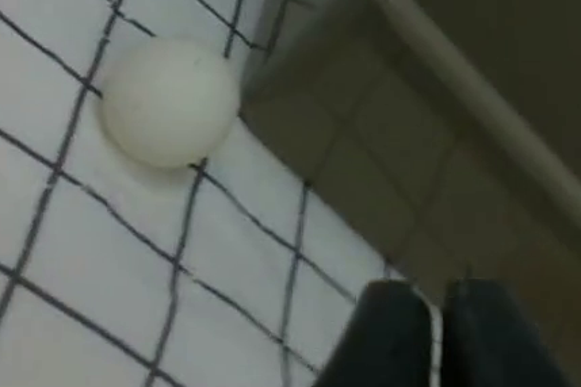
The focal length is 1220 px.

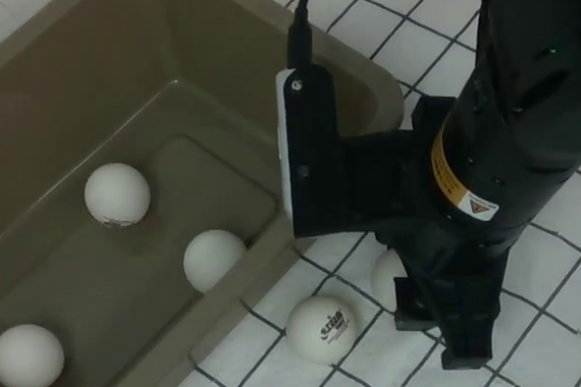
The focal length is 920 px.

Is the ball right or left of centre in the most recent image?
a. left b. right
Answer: a
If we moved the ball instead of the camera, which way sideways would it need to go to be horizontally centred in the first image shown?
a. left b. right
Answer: b
